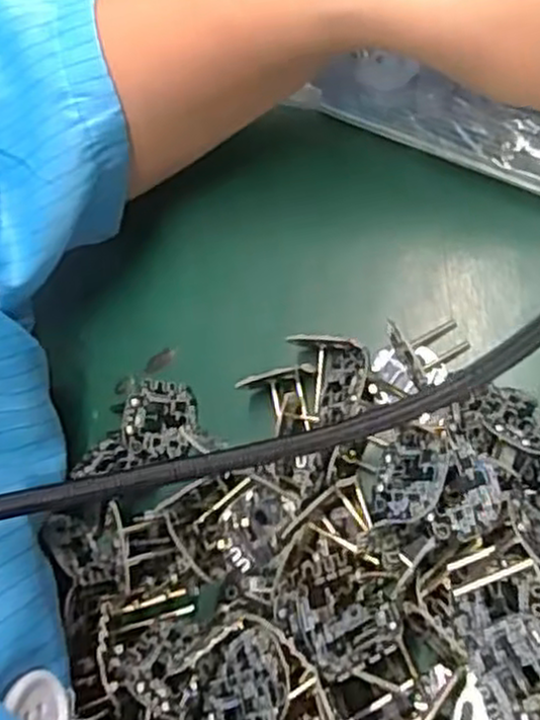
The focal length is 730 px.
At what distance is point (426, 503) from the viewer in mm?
194

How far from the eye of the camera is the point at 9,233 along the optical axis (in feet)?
0.758

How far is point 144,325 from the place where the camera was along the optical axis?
27.1 cm

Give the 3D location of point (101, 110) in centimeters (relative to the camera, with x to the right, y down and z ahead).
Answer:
(-4.8, -7.2, 20.8)

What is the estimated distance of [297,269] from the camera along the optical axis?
0.270 metres

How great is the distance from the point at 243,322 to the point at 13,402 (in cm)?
8.0

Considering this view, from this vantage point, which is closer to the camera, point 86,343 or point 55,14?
point 55,14

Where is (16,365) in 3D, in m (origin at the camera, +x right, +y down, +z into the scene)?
(-0.068, -0.002, 0.221)

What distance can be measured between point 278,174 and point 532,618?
164 millimetres

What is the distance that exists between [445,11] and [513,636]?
14.8 cm

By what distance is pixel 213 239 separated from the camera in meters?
0.271

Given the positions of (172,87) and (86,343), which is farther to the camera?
(86,343)

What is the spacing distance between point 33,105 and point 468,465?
0.515 ft

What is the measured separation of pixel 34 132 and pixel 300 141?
3.73 inches

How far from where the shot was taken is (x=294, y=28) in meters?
0.172

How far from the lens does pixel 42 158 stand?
0.217 meters

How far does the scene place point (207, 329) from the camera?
27.2 centimetres

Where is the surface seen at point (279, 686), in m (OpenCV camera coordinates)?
(0.004, 0.075, 0.204)

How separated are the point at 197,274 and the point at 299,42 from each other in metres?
0.113

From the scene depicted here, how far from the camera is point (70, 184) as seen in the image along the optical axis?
216 millimetres

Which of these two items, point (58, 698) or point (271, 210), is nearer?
point (58, 698)
